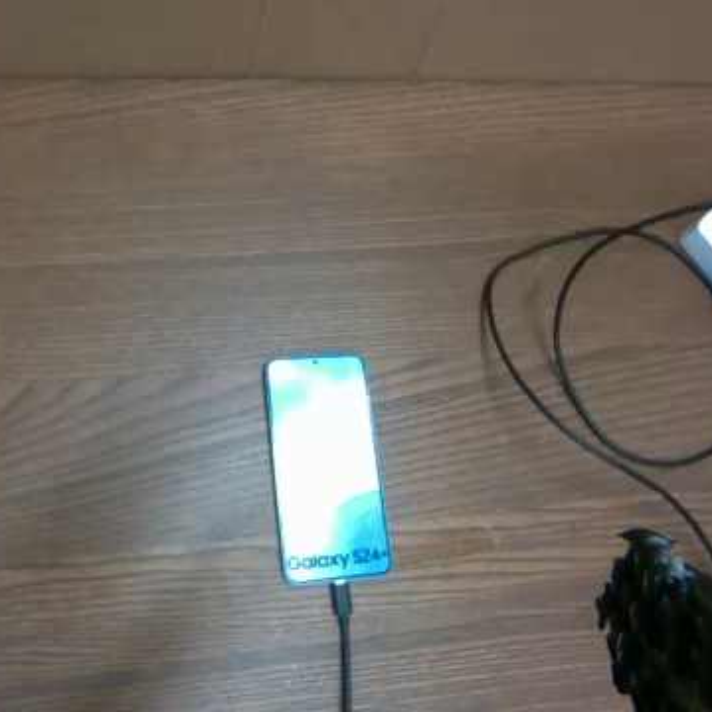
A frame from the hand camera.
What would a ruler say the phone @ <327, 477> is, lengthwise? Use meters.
0.155m
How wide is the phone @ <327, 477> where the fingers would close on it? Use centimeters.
7.4cm
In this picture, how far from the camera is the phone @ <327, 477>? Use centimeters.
45.3cm
